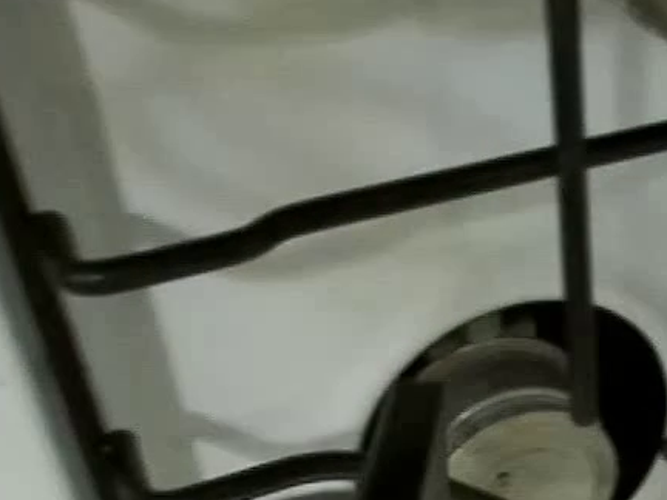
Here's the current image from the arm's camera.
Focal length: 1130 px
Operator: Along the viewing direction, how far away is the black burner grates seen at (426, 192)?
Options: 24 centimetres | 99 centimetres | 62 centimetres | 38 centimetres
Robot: 24 centimetres
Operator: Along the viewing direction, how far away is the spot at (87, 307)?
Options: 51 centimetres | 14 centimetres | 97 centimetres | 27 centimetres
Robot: 27 centimetres
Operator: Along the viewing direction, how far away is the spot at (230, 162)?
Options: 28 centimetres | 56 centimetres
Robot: 28 centimetres
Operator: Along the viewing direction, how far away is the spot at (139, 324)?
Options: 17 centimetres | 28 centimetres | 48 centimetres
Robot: 28 centimetres
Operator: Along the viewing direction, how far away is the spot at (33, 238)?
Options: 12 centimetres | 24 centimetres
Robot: 24 centimetres
